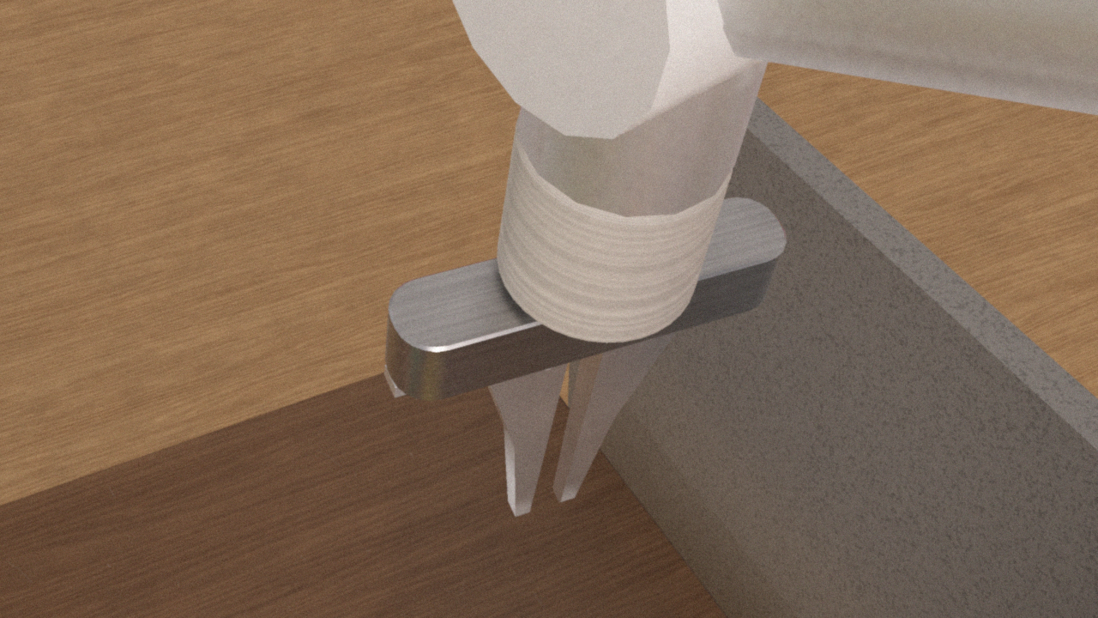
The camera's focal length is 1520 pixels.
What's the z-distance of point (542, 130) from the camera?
~373 mm.

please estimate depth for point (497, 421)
~913 mm.

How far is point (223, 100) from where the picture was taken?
~2720 mm.

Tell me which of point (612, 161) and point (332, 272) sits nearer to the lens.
Point (612, 161).

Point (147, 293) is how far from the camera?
~2326 mm.

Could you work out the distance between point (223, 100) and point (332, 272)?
~531 mm.

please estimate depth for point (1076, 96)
~259 mm.

